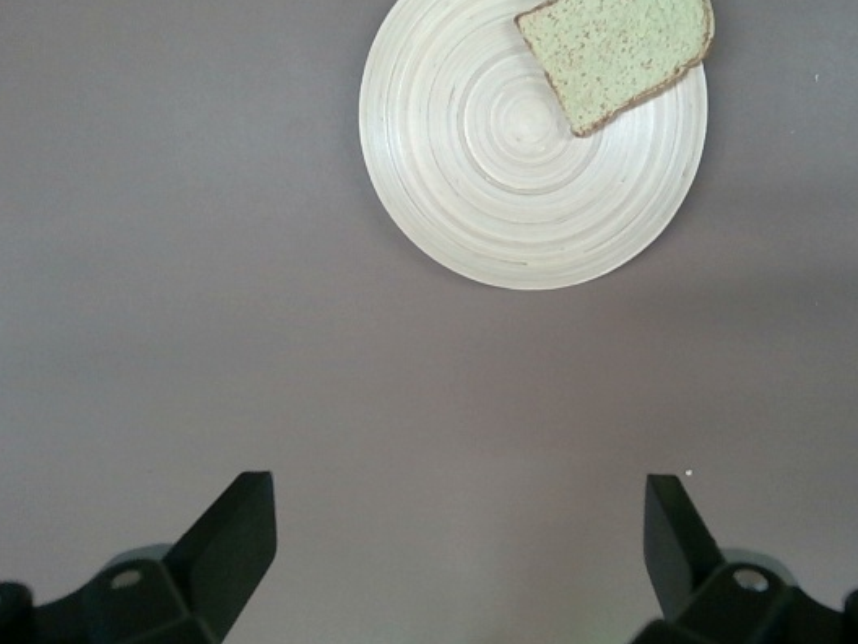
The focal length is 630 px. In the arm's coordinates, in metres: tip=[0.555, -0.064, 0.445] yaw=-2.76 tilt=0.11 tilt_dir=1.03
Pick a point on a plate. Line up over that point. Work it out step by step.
Plate: pixel (517, 202)
Going straight down, the gripper lands at: (527, 271)
Error right in the image ≈ -0.009 m
Error up in the image ≈ 0.062 m
Image right, in the arm's axes = (cos(yaw), sin(yaw)) = (cos(-2.76), sin(-2.76)) = (-0.928, -0.372)
Image up, in the arm's axes = (-sin(yaw), cos(yaw)) = (0.372, -0.928)
Move = error right × image right + error up × image up = -0.009 × (-0.928, -0.372) + 0.062 × (0.372, -0.928) = (0.031, -0.054) m
Target = tip + move = (0.555, -0.064) + (0.031, -0.054) = (0.586, -0.118) m
Distance to move = √(0.031² + (-0.054)²) = 0.062 m
Already lined up (within 0.02 m)? 0.062 ≥ 0.02, so no
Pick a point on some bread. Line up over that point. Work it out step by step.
Bread: pixel (615, 39)
Going straight down, the gripper lands at: (527, 271)
Error right in the image ≈ 0.075 m
Error up in the image ≈ 0.196 m
Image right, in the arm's axes = (cos(yaw), sin(yaw)) = (cos(-2.76), sin(-2.76)) = (-0.928, -0.372)
Image up, in the arm's axes = (-sin(yaw), cos(yaw)) = (0.372, -0.928)
Move = error right × image right + error up × image up = 0.075 × (-0.928, -0.372) + 0.196 × (0.372, -0.928) = (0.003, -0.210) m
Target = tip + move = (0.555, -0.064) + (0.003, -0.210) = (0.558, -0.274) m
Distance to move = √(0.003² + (-0.210)²) = 0.210 m
Already lined up (within 0.02 m)? 0.210 ≥ 0.02, so no
